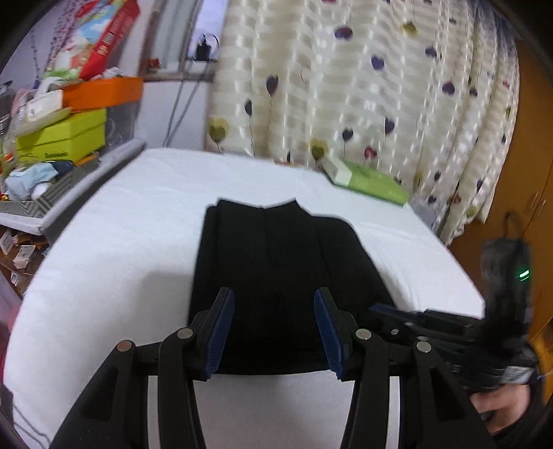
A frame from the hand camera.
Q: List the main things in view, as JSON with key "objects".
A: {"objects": ["black cloth", "white table", "patterned curtain", "gripper", "hand", "green box", "orange box", "yellow-green box"]}
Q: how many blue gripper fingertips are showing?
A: There are two blue fingertips.
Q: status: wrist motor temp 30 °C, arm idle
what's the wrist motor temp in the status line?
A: The wrist motor is at 30 °C.
Q: Distance from camera to the heart-patterned curtain at (x=362, y=86): does it exceed 200 mm?
A: Yep.
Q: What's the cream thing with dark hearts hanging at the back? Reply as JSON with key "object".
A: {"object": "curtain"}
